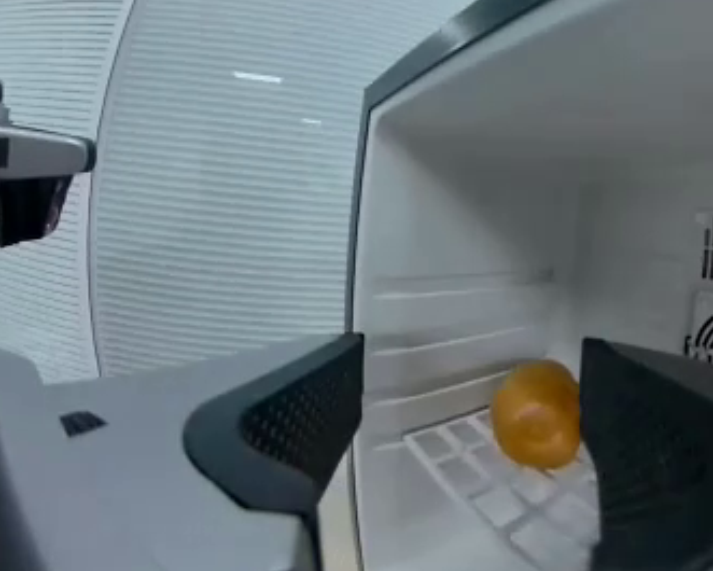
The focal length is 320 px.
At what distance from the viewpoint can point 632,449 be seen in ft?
0.19

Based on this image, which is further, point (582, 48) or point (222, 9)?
point (222, 9)

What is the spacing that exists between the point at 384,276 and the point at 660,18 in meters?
0.20

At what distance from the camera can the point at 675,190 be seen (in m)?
0.16

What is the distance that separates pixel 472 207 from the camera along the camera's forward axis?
22.9 cm

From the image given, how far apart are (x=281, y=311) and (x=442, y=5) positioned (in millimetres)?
919

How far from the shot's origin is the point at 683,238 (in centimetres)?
16.2

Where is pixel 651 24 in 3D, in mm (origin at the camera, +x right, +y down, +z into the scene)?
(70, -62, 40)

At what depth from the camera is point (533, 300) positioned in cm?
26.9

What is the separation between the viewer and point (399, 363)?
246mm

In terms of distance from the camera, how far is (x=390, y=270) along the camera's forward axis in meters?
0.23

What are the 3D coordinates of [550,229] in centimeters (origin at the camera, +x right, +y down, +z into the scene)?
(16.9, -4.3, 25.3)

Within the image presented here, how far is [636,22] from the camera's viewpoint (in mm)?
42

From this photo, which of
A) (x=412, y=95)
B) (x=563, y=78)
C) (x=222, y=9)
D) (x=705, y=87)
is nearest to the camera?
(x=705, y=87)

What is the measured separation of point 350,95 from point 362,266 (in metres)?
0.67

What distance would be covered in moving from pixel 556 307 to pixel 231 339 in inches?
30.39

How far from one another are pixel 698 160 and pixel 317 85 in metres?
0.79

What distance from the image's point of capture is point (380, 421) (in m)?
0.26

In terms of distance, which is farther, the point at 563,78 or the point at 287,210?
the point at 287,210

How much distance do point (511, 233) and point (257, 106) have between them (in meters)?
0.71

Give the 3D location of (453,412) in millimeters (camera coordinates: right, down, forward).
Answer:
(74, 109, 271)

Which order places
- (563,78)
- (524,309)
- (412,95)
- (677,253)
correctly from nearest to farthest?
(563,78), (412,95), (677,253), (524,309)

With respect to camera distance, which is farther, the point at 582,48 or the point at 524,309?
the point at 524,309
